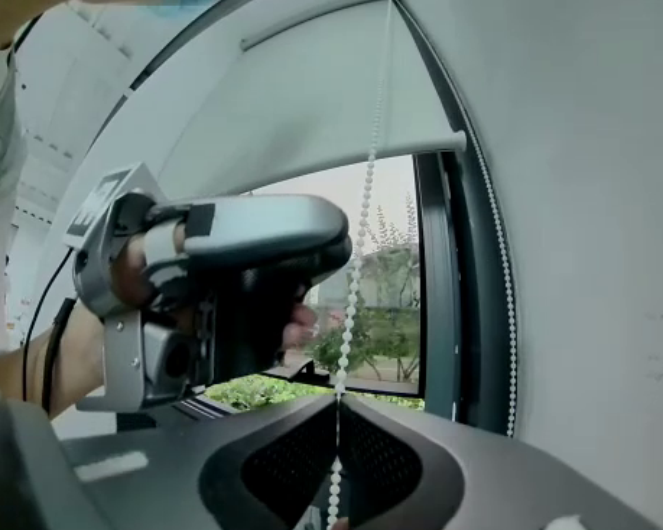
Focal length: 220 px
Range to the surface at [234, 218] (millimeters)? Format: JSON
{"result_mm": 97}
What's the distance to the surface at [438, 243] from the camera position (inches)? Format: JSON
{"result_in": 9.5}
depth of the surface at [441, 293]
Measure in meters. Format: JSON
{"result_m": 0.222}
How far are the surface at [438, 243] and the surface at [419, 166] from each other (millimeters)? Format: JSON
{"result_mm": 124}
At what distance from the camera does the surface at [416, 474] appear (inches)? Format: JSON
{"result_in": 1.8}
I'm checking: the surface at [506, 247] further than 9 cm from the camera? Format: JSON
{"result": true}
